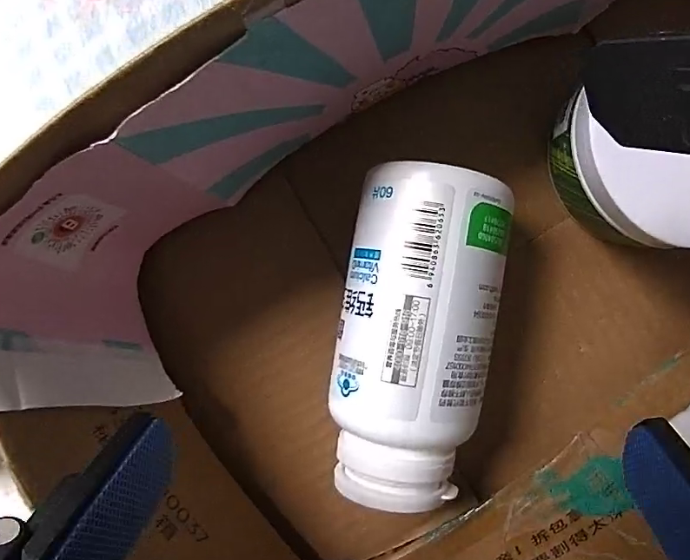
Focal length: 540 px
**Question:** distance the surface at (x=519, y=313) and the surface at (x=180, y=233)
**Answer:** Roughly 0.123 m

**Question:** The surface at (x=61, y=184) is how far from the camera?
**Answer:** Roughly 0.124 m

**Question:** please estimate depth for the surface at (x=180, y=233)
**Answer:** Roughly 0.187 m

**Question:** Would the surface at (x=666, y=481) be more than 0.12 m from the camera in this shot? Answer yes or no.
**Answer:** No

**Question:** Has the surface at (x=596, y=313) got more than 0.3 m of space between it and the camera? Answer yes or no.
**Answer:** No

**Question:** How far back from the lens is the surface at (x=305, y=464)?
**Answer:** Roughly 0.182 m

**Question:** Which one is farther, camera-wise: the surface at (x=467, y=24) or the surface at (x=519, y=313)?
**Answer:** The surface at (x=519, y=313)

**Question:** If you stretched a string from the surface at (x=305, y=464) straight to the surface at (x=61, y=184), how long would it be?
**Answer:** Roughly 0.123 m

